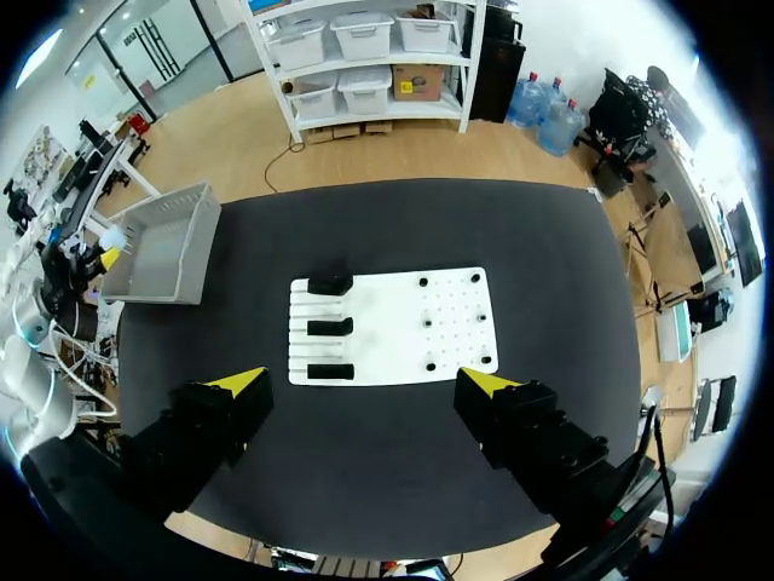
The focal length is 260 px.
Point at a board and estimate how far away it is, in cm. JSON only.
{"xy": [458, 345], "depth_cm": 33.1}
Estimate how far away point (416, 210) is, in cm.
41.6
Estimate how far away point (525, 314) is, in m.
0.340
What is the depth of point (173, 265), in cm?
43.9
